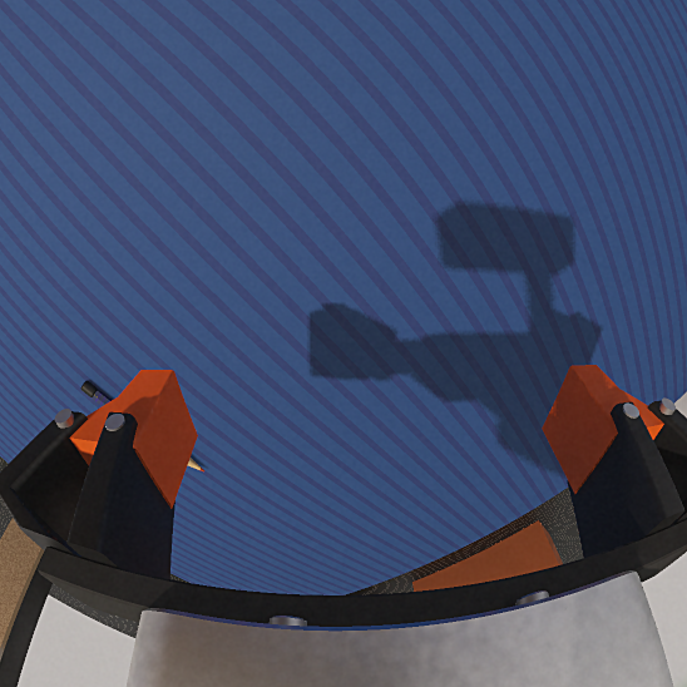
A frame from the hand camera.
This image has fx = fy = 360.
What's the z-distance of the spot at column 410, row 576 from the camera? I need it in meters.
1.760
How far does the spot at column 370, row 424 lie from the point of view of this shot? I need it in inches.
8.5
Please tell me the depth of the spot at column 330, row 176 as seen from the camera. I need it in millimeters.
149
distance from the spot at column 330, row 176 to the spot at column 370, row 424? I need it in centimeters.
14.3
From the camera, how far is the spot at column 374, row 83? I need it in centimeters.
12.9
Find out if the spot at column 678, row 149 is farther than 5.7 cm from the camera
yep
